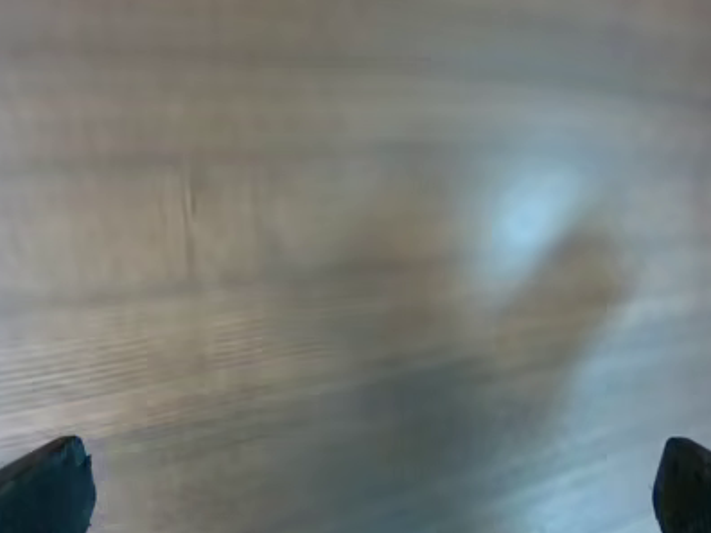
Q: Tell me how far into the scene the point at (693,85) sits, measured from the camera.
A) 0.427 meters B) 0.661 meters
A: A
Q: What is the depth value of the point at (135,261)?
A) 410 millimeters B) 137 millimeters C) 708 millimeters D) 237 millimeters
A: D
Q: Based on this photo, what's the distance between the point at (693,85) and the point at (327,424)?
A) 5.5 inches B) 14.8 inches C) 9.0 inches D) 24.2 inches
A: B
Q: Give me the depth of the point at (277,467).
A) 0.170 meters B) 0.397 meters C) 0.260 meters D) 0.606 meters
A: C
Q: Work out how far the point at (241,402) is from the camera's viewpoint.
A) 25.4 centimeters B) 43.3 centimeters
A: A
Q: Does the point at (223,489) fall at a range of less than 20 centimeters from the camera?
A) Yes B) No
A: B
